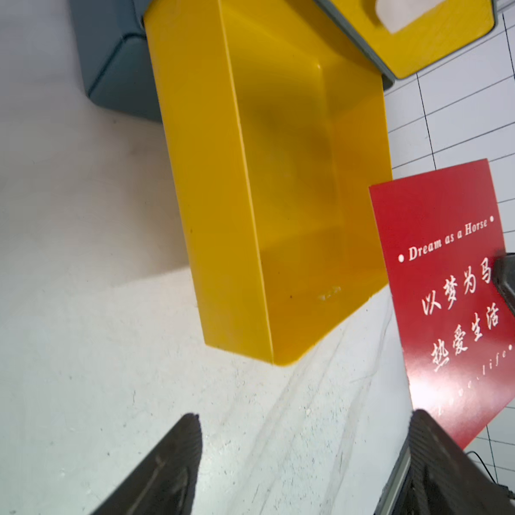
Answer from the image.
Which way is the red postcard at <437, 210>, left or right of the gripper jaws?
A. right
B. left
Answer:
A
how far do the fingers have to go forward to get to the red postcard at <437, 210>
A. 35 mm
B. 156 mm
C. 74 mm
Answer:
C
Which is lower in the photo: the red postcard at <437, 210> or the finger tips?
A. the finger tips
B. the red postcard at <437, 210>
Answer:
A
